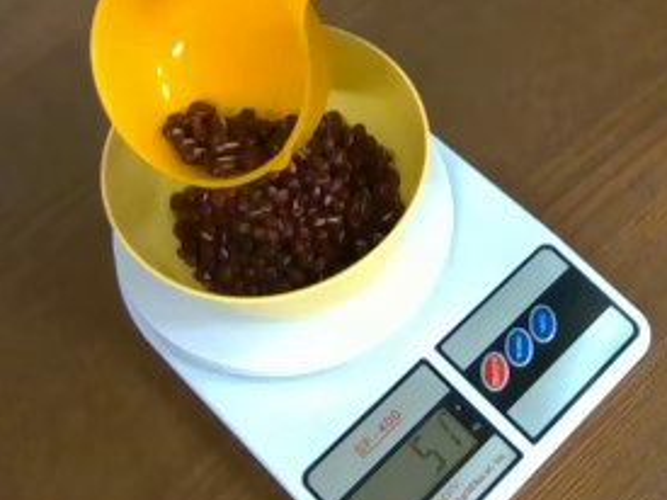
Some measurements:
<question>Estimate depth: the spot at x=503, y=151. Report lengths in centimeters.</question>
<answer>~38 centimeters</answer>
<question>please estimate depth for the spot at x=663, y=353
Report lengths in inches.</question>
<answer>~13 inches</answer>
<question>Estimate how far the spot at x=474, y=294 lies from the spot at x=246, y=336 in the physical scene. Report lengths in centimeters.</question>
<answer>~9 centimeters</answer>
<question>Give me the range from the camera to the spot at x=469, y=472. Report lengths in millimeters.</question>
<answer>~296 millimeters</answer>
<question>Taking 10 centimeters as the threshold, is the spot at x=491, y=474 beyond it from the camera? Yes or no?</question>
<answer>yes</answer>
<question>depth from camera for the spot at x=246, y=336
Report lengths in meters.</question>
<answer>~0.31 meters</answer>
